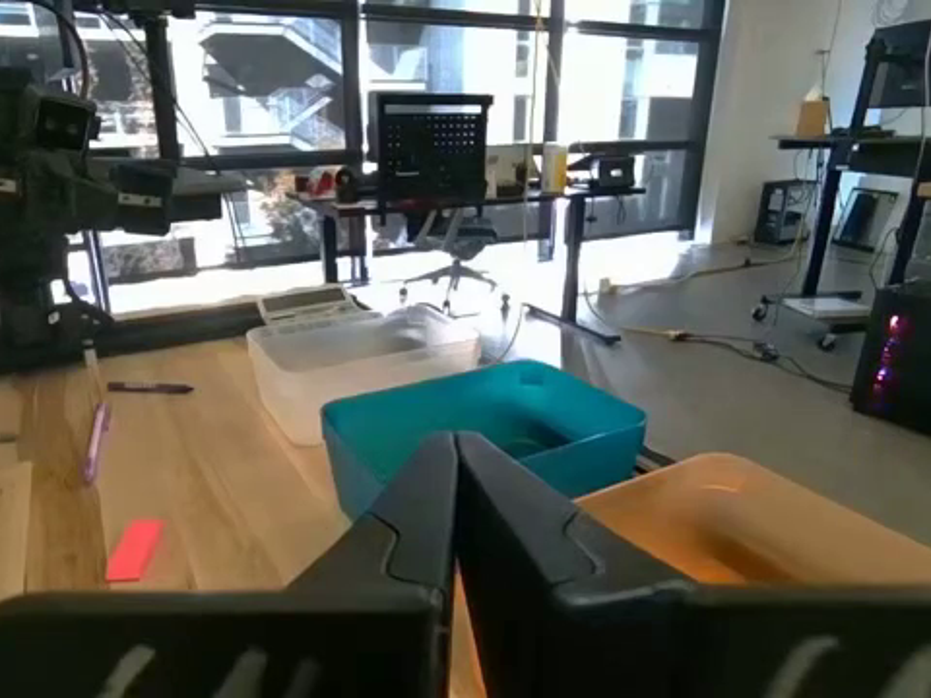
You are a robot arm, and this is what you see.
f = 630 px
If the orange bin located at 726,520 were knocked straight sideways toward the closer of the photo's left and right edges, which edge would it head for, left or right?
right
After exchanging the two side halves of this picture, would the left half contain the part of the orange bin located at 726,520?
yes
